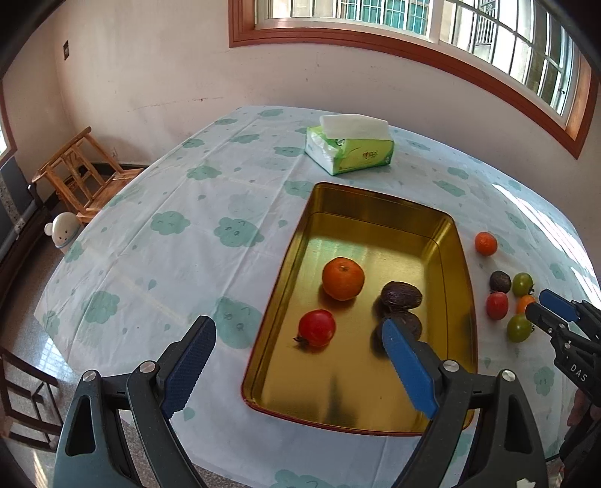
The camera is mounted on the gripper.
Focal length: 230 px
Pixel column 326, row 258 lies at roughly 251 mm from the camera.
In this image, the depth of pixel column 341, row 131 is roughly 316 mm.
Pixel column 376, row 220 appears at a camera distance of 280 mm.
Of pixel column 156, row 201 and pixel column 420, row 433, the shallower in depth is pixel column 420, row 433.
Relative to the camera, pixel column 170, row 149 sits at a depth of 1144 mm.
